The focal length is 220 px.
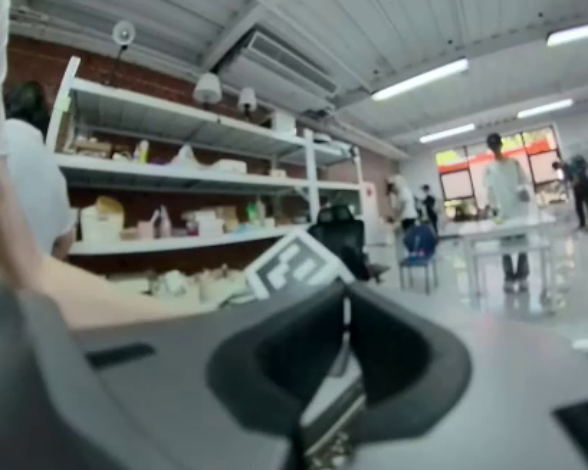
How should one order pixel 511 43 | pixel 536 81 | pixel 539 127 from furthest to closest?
pixel 539 127 > pixel 536 81 > pixel 511 43

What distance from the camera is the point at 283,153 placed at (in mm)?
2310

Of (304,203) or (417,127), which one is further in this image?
(417,127)

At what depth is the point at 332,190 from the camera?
3009mm

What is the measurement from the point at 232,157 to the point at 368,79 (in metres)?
2.097

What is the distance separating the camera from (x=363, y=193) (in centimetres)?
284.2

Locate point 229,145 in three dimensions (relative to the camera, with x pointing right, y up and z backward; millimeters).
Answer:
(-654, 826, -1993)

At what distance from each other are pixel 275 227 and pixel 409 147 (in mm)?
5110

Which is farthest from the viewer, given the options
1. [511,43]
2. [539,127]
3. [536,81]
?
[539,127]

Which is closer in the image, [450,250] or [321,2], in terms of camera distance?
[321,2]

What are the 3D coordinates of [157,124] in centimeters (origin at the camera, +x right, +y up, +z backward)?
(-106.0, 74.6, -141.1)

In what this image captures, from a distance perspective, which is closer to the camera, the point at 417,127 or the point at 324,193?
the point at 324,193

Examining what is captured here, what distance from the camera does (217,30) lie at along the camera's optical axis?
1.519 meters

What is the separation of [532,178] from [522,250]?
467.7 cm

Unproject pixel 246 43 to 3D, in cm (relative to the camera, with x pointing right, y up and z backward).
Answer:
(-51.9, 162.2, -146.5)

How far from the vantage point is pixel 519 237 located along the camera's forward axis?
4.750 ft

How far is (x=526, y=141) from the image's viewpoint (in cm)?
312.1

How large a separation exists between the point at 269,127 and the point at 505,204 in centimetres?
254.0

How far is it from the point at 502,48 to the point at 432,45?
34.30 inches

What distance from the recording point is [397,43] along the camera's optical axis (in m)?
1.572

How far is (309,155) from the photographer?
208.0 cm

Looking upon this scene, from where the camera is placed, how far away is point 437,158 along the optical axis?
15.399ft

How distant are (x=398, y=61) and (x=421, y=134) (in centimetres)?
260.8
